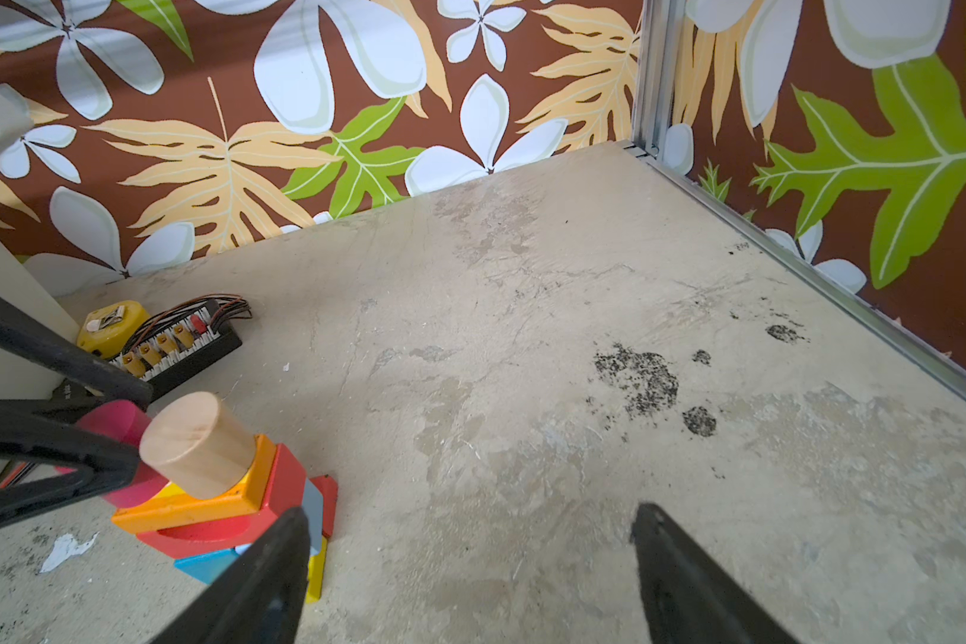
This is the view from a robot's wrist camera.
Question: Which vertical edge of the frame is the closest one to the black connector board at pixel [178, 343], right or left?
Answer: Left.

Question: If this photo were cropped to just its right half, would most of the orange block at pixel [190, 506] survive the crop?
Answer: No.

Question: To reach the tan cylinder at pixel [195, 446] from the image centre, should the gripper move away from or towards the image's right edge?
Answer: Away from.

